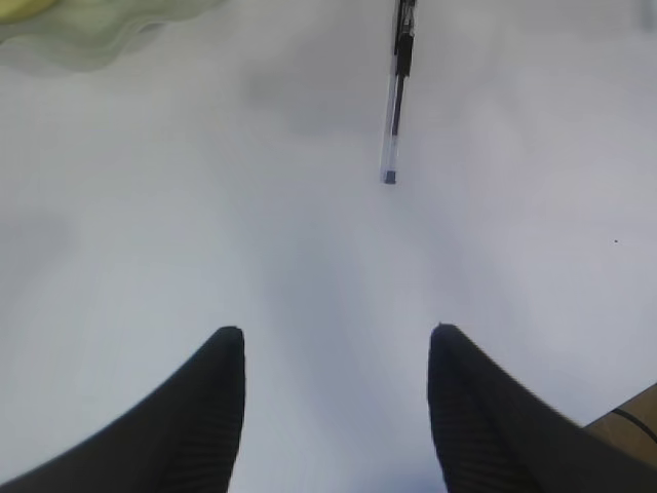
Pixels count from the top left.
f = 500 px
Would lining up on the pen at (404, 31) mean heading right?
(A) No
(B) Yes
(B) Yes
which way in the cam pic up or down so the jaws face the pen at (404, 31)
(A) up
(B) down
(A) up
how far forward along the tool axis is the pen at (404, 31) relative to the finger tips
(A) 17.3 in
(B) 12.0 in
(B) 12.0 in
